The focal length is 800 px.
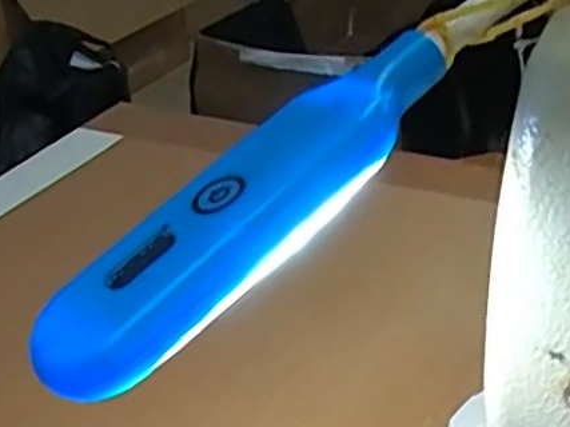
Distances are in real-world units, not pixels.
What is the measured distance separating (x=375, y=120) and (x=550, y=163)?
34 millimetres

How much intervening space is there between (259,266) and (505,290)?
0.195 feet

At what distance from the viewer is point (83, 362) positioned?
13.1 centimetres

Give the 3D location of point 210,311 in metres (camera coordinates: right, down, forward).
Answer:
(-0.013, 0.017, 0.138)

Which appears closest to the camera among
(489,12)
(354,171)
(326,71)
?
(354,171)

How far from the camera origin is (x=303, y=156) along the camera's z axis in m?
0.149

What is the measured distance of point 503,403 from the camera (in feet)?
0.622

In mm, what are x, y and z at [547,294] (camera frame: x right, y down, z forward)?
(53, 16, 163)

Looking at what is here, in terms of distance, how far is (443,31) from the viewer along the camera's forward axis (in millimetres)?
168

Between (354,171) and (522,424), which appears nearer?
(354,171)

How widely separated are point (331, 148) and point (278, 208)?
1.6 cm

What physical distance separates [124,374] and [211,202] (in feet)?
0.114

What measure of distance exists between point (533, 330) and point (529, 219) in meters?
0.027

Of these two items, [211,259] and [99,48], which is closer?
[211,259]

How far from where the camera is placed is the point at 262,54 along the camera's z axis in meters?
1.344

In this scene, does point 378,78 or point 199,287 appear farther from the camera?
point 378,78

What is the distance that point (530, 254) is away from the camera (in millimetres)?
162

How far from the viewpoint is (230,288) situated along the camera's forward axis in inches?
5.51

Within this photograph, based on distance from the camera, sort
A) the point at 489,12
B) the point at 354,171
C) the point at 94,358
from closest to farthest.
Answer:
the point at 94,358 → the point at 354,171 → the point at 489,12

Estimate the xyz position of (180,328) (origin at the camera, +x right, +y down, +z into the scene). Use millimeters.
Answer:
(-18, 20, 134)

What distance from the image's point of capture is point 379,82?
16.3 centimetres

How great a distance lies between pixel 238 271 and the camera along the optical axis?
14.1 cm

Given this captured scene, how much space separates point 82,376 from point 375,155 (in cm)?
6.7
